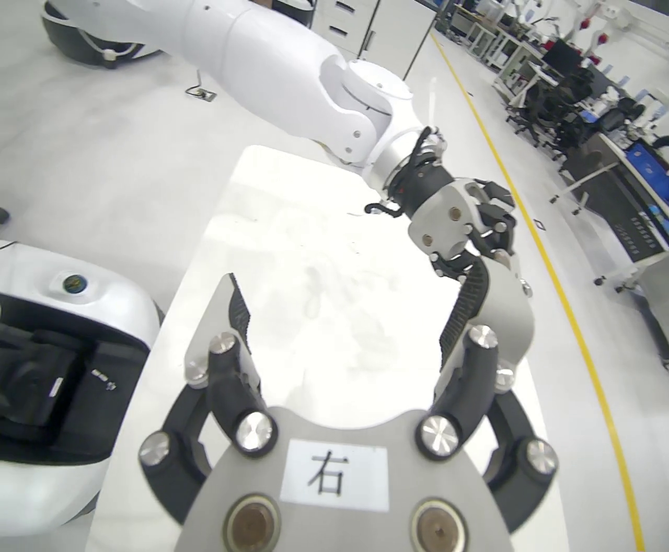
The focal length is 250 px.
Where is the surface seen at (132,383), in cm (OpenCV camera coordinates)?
(-53.1, 30.9, 58.8)

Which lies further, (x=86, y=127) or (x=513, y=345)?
(x=86, y=127)

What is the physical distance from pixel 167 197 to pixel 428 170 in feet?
4.44

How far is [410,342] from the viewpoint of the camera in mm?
395

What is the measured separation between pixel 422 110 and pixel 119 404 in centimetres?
347.7

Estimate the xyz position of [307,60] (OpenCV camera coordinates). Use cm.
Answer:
(-3.0, -17.9, 21.6)

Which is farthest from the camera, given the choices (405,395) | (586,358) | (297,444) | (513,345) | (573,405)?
(586,358)

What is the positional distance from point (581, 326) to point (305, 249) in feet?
7.69

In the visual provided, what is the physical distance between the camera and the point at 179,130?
1432 mm

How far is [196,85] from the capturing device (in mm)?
1701

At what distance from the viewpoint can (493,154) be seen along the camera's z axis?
9.643 feet

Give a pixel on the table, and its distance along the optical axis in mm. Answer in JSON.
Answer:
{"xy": [323, 250], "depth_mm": 440}

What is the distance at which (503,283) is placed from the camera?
0.285 feet

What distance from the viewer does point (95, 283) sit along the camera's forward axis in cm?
57.7

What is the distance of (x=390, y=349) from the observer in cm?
37.9

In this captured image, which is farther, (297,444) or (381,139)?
(381,139)

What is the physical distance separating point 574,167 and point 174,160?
4412mm

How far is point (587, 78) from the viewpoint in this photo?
10.120 feet
